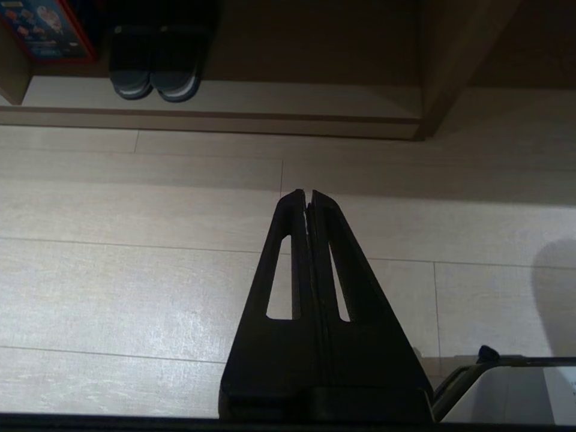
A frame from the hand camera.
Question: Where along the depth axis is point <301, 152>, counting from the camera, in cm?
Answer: 79.4 cm

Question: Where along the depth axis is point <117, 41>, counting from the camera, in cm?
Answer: 75.4 cm

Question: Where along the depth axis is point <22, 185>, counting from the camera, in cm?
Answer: 77.1 cm

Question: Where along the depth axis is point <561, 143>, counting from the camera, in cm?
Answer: 79.8 cm

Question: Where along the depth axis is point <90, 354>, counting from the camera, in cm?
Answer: 66.4 cm

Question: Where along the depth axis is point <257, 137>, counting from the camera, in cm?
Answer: 80.7 cm

